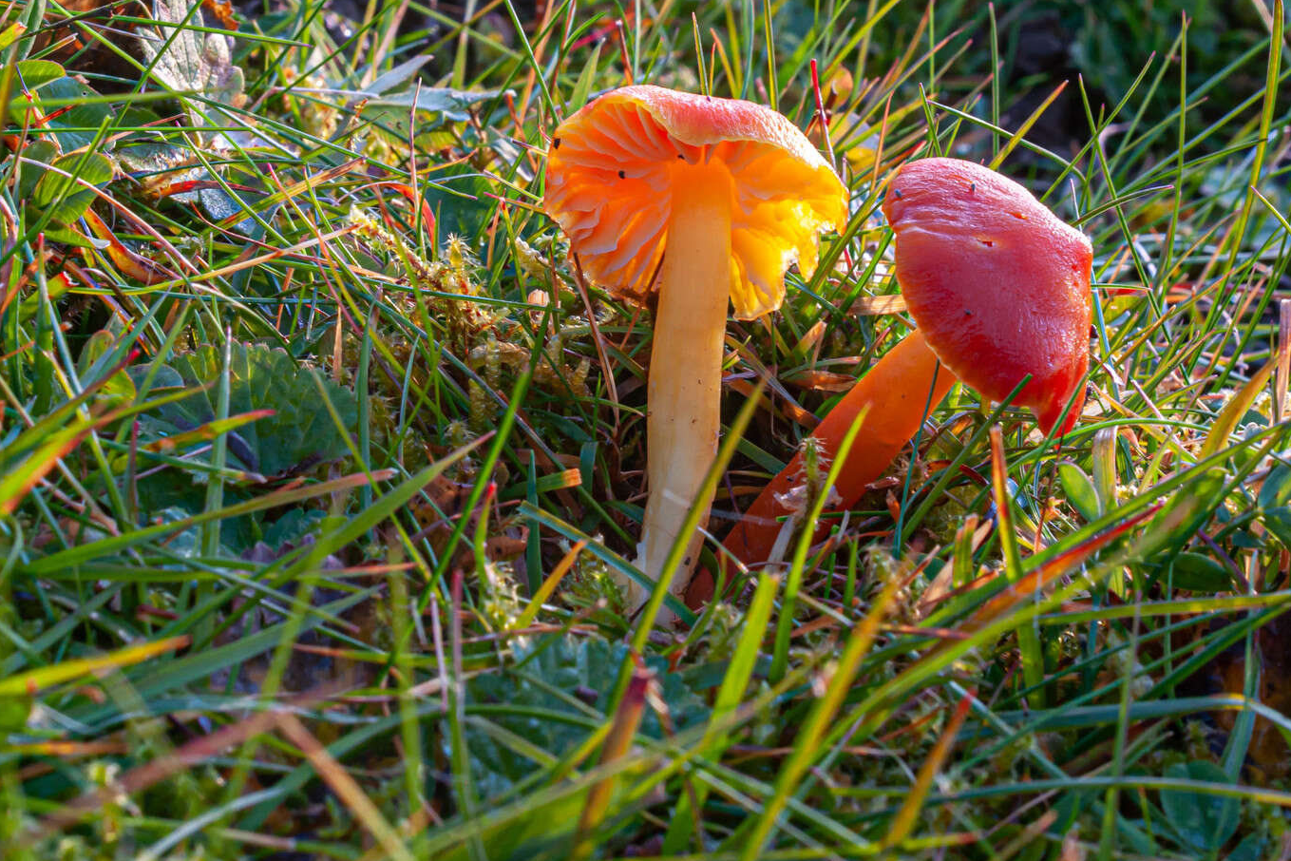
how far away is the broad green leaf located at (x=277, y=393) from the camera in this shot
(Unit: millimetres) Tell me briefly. The broad green leaf located at (x=277, y=393) sits about 184 mm away.
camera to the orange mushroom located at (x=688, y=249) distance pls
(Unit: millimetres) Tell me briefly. The depth is 199 mm.
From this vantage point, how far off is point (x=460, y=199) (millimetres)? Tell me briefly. Around 235 mm.
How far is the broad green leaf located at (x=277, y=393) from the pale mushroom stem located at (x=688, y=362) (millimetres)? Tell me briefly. I get 51 mm.
